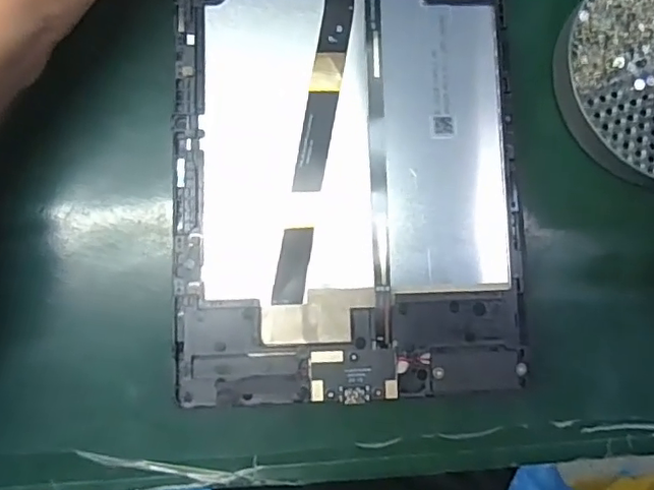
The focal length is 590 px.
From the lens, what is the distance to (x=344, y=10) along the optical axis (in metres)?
0.261

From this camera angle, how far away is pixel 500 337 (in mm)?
250

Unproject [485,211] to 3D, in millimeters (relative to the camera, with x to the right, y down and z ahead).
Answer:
(70, -15, 255)

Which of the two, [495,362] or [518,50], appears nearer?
[495,362]

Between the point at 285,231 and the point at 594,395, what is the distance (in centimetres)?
16.6

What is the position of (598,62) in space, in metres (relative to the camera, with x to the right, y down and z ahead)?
(0.131, -0.088, 0.273)

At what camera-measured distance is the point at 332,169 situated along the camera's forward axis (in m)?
0.259

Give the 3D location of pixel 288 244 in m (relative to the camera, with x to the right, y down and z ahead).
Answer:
(-0.016, -0.001, 0.254)

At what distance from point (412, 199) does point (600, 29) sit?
0.126 meters

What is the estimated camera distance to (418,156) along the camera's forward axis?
257 mm

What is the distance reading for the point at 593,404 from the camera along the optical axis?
27.8cm

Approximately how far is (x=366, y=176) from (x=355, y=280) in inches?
1.80

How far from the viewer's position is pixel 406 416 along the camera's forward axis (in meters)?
0.277

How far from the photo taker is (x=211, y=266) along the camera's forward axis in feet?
0.835

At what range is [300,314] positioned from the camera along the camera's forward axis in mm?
253

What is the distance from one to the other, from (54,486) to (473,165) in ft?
0.770

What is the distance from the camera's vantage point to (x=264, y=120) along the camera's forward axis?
25.7 cm

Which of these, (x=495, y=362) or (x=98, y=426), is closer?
(x=495, y=362)

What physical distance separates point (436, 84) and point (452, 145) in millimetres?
29

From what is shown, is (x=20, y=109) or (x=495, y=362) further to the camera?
(x=20, y=109)

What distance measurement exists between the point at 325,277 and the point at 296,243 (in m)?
0.019
